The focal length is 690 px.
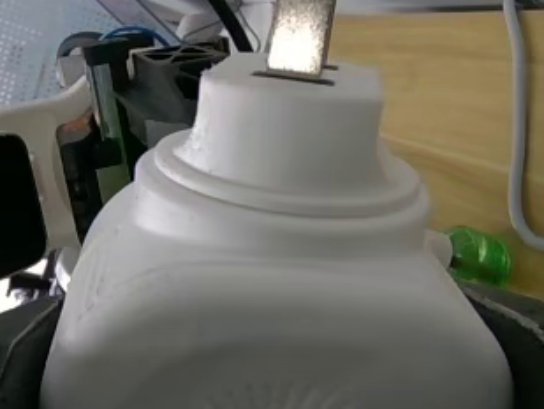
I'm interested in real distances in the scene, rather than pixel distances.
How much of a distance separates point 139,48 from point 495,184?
11.64 inches

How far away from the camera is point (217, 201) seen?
78 mm

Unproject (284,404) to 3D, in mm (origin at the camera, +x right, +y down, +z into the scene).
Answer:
(1, 22, 76)

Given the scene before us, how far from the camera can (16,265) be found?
19.9 centimetres

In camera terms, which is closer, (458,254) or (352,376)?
(352,376)

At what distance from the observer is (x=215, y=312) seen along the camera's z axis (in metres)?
0.071

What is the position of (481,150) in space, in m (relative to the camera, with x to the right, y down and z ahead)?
(0.140, -0.035, 0.483)

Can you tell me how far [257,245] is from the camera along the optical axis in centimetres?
7.6

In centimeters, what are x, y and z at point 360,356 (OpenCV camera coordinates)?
(0.9, 1.6, 7.5)

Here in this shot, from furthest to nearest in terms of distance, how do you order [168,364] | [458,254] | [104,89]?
[458,254] > [104,89] > [168,364]

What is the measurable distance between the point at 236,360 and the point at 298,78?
3.6 centimetres

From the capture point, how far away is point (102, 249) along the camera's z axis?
0.273ft

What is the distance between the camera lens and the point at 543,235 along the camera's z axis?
16.41 inches

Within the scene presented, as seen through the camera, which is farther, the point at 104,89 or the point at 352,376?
the point at 104,89

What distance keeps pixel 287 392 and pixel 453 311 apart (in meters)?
0.021

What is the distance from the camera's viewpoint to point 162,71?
0.729 ft

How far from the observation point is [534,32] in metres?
0.470

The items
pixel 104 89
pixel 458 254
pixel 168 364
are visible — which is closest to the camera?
pixel 168 364

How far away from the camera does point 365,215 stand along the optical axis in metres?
0.080

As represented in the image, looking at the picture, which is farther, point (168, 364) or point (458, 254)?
point (458, 254)

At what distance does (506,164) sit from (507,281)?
0.252 feet
